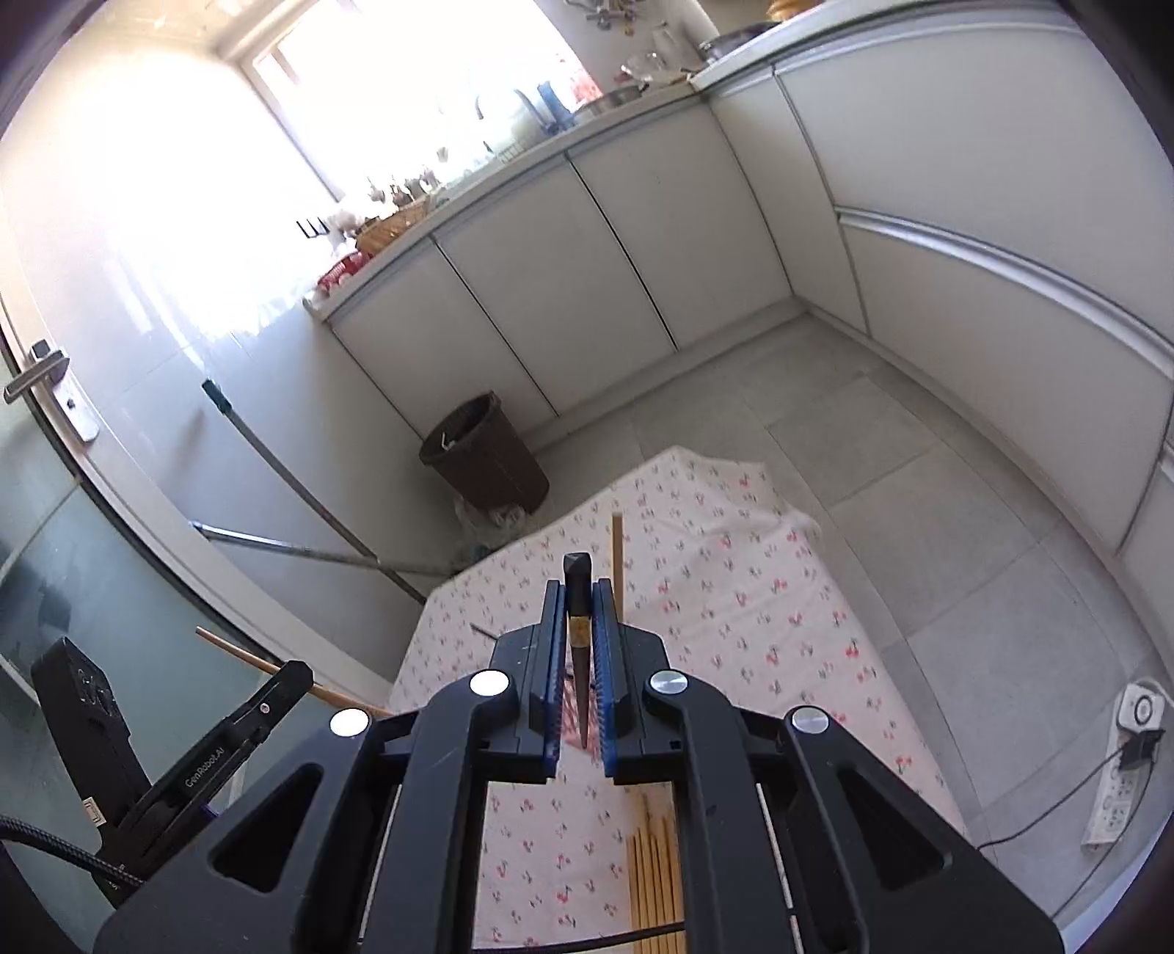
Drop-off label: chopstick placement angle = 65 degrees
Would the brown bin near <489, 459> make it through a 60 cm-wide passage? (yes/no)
yes
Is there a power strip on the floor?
Yes, there is.
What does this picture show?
A black two-fingered gripper holds a thin stick above a cloth-covered surface with wooden chopsticks on it, with white cabinets and a tiled floor beyond.
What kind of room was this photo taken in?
It was taken in a kitchen.
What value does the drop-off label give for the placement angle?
65 degrees
